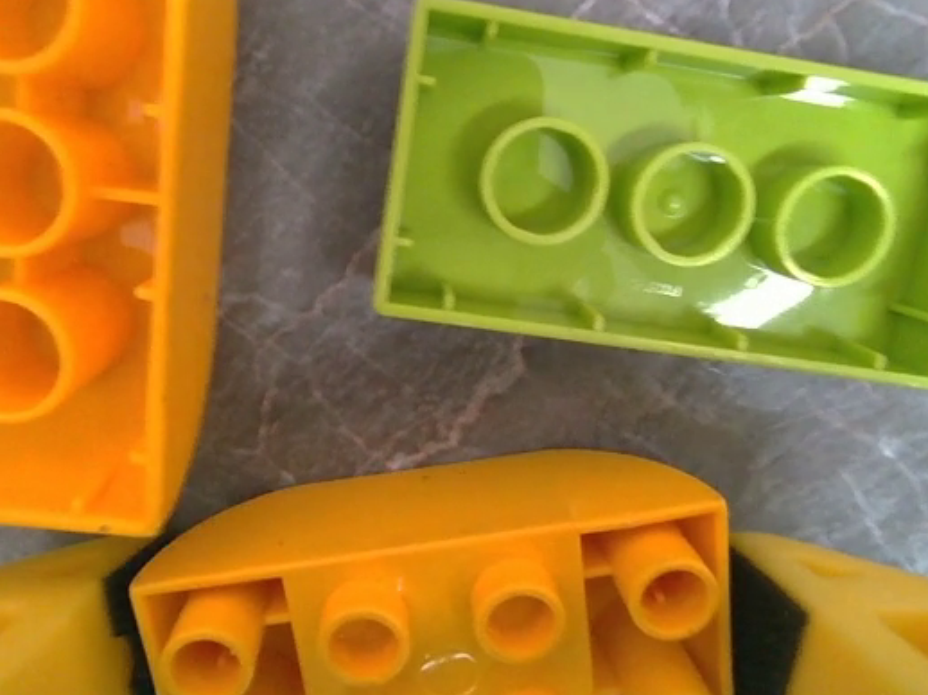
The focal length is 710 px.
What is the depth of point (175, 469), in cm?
7.0
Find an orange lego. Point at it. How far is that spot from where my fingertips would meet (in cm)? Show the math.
Where the fingertips would meet: at (441, 566), depth: about 9.4 cm
Orange lego: at (539, 591), depth: about 6.9 cm
Ahead = object depth - fingertip depth = 6.9 - 9.4 = -2.5 cm
Right of the fingertips: about 0.9 cm
Down from the fingertips: about -0.7 cm
Distance = sqrt(ahead^2 + right^2 + down^2) = sqrt((-2.5)^2 + 0.9^2 + (-0.7)^2) = 2.7 cm
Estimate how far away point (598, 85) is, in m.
0.075
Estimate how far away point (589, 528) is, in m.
0.073
